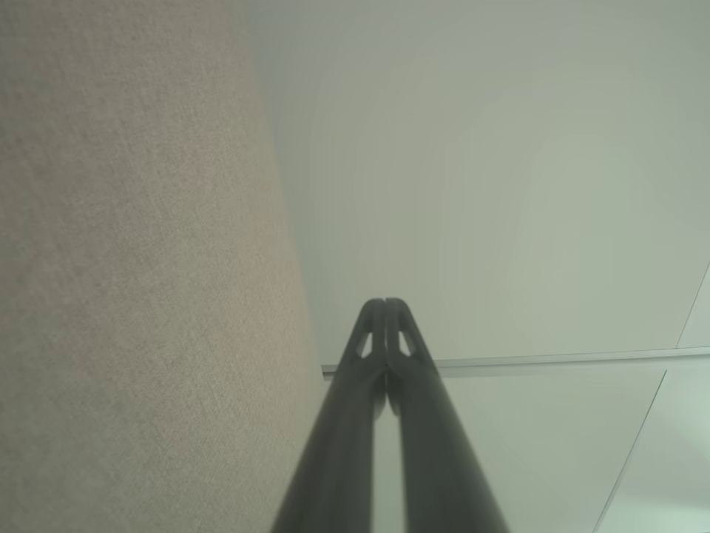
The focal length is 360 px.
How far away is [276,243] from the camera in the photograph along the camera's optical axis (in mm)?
404

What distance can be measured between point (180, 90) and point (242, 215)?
105mm

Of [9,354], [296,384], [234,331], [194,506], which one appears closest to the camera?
[9,354]

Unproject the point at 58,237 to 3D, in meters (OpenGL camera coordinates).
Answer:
(-0.121, 0.012, -0.157)

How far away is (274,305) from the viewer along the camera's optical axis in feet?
1.24

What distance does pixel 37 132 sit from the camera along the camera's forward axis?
151mm

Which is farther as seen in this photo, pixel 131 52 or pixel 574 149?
pixel 574 149

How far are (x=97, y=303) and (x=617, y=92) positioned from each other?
713mm

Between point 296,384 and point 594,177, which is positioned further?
point 594,177

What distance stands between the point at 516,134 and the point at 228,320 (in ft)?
1.77

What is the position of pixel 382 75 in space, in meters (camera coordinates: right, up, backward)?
(0.045, 0.298, -0.575)

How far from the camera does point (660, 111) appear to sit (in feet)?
1.76

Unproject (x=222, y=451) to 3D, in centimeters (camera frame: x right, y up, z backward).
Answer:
(-9.4, -13.2, -26.1)

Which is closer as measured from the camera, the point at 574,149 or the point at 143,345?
the point at 143,345

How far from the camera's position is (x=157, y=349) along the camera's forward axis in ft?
0.68

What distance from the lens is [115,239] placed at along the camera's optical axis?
185 millimetres

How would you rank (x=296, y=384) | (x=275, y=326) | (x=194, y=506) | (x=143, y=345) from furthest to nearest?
(x=296, y=384) → (x=275, y=326) → (x=194, y=506) → (x=143, y=345)

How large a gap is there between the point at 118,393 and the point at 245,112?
272 millimetres

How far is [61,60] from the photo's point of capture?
6.40 inches

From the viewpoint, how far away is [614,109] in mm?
547

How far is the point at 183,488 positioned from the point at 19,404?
0.384 feet

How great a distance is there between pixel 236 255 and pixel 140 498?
0.17 meters

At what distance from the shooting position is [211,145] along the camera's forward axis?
280mm
